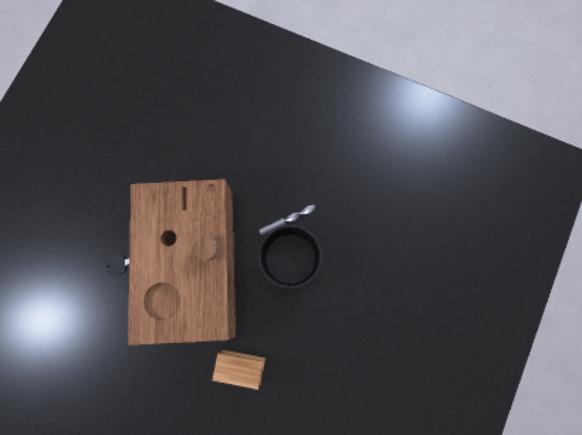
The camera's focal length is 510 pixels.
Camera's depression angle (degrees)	80°
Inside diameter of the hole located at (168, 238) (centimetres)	2.0 centimeters
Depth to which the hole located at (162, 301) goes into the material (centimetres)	0.9 centimeters
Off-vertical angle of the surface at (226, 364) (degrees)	89°
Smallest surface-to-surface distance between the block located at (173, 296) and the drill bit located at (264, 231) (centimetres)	3.5 centimeters
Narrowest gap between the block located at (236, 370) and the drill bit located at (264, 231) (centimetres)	15.3 centimeters
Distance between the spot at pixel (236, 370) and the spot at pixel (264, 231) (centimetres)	17.8 centimeters
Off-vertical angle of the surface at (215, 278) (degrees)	90°
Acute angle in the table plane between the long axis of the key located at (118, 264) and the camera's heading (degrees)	82°
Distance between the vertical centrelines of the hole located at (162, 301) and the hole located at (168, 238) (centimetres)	7.4 centimeters
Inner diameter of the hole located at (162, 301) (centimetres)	4.3 centimeters
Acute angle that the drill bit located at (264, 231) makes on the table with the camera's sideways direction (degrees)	26°
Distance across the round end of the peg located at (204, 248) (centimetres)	2.7 centimeters
